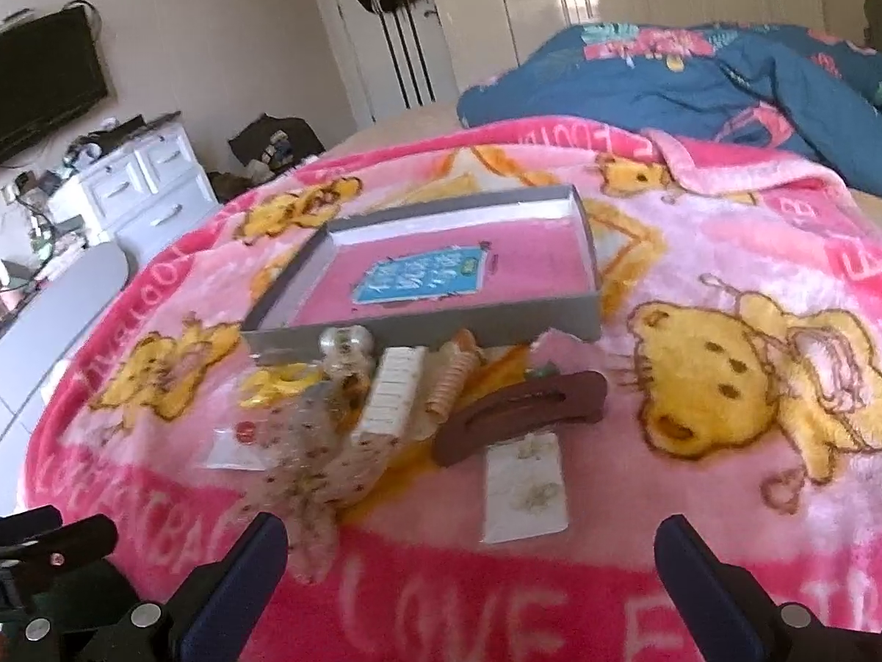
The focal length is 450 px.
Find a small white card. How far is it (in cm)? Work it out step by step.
Position in the image: (526, 486)
Opposite edges: (486, 492), (563, 482)
Size in pixels = sqrt((563 - 486)**2 + (492 - 482)**2) = 78 px
Real size ~ 4.0 cm
Distance from the camera = focal length * real size / size in pixels = 450 * 4.0 / 78 = 23.1 cm
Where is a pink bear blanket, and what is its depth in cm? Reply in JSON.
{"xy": [800, 397], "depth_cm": 22.5}
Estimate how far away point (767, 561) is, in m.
0.173
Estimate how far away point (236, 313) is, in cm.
46.8
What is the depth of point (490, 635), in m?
0.187
